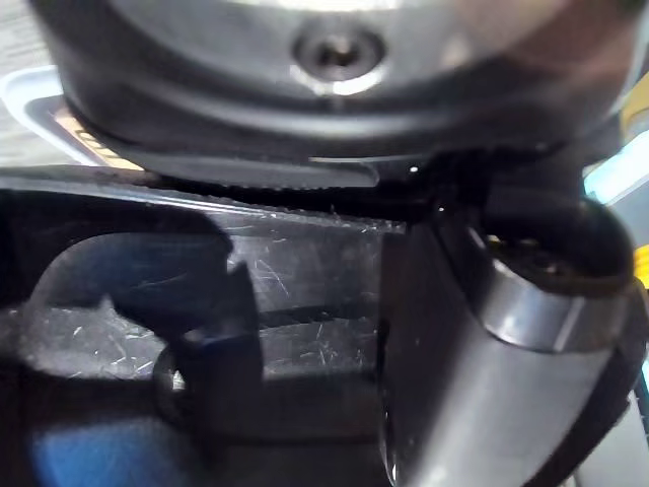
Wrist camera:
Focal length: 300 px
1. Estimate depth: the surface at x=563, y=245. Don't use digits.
Four centimetres
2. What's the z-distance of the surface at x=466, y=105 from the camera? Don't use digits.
Four centimetres
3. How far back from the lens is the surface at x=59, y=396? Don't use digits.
Ten centimetres
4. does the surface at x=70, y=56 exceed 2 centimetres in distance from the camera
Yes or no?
Yes
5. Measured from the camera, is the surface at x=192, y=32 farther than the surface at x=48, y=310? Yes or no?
No
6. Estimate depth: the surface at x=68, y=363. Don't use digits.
Ten centimetres
